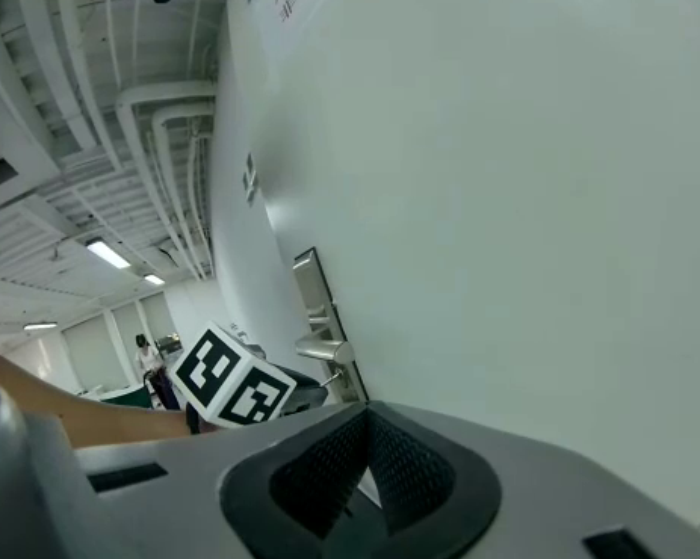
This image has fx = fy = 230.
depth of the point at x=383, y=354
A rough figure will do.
approximately 267mm
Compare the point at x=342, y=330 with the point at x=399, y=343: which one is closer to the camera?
the point at x=399, y=343
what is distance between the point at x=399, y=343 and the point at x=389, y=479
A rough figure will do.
approximately 168mm
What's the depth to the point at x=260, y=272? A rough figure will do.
approximately 963mm
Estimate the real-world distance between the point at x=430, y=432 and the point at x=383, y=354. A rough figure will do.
approximately 200mm
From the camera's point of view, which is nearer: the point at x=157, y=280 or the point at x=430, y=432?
the point at x=430, y=432
